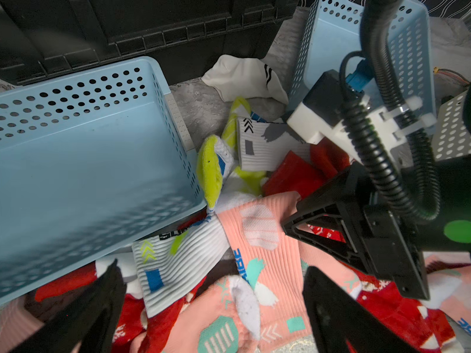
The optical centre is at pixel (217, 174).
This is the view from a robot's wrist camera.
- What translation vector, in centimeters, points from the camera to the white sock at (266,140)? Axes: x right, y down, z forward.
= (7.8, -3.7, 29.5)
